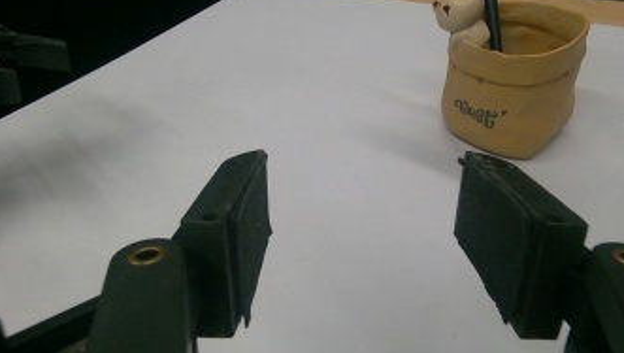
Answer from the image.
Any pot in view?
=> yes
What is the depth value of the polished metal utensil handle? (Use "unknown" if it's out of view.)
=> unknown
